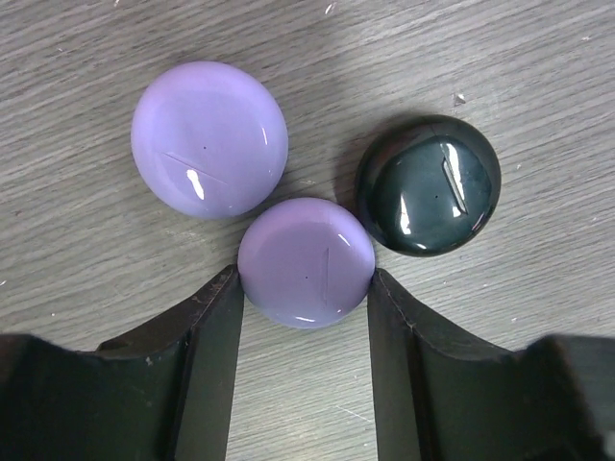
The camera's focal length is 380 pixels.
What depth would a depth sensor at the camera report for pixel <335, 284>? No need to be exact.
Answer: Measured from the camera, pixel <335, 284> is 0.13 m away.
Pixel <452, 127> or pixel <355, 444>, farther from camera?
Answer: Of pixel <452, 127> and pixel <355, 444>, the more remote from the camera is pixel <355, 444>.
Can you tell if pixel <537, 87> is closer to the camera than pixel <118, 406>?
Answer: No
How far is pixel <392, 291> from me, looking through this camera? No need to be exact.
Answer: Pixel <392, 291> lies at roughly 0.11 m from the camera.
